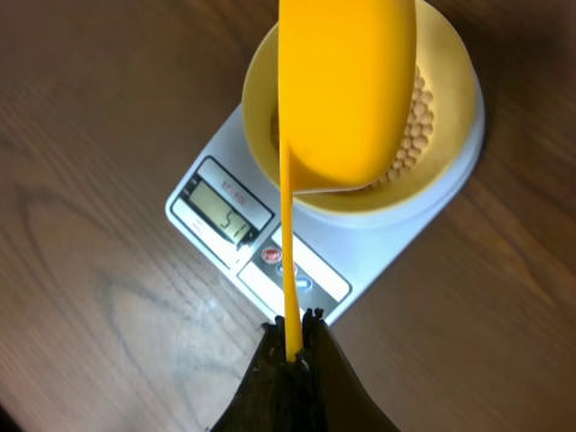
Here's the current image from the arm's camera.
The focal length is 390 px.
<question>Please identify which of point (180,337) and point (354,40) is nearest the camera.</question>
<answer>point (354,40)</answer>
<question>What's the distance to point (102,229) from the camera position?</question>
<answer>~328 mm</answer>
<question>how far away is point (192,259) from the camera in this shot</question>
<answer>~311 mm</answer>
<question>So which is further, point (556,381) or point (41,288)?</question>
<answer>point (41,288)</answer>
